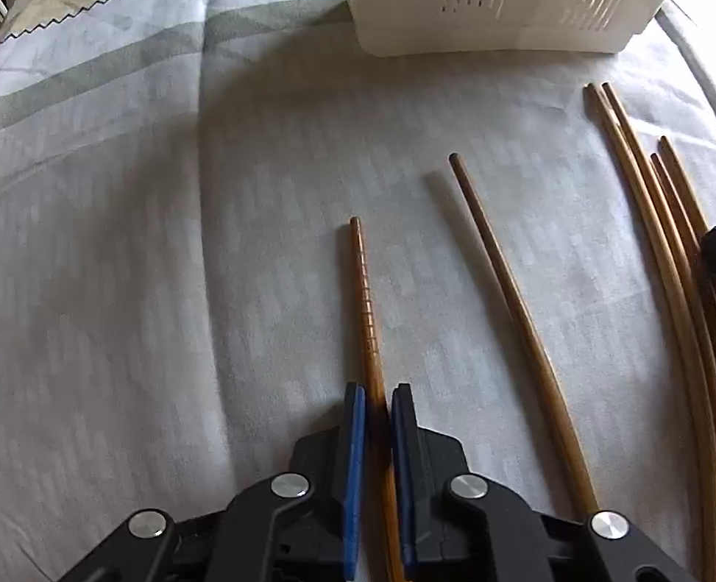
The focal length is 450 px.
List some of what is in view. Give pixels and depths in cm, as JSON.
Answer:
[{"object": "plain brown chopstick", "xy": [522, 313], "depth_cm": 13.4}, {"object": "round table", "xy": [85, 284], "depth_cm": 13.9}, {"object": "reddish ridged chopstick", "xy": [366, 300], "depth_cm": 13.6}]

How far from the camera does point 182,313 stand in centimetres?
13.6

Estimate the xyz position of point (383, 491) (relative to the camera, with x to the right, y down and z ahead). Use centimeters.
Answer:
(0.7, 5.7, 12.0)

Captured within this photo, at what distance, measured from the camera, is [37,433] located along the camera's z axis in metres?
0.124

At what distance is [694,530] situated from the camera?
11.4 centimetres

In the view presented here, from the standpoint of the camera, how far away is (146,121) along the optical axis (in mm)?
157

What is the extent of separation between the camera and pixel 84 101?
6.35 inches

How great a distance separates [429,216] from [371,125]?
0.041 metres

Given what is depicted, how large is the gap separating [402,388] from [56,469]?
0.121m

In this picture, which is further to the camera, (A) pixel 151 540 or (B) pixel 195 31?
(B) pixel 195 31

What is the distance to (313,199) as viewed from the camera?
0.147 meters

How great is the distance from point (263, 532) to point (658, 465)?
13.1 cm

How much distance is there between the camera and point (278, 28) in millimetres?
170

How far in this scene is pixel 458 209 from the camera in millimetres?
146

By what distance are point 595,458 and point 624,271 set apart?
0.066m

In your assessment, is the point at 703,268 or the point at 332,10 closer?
the point at 703,268

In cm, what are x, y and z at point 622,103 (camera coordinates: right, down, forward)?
(11.5, -8.2, 16.1)
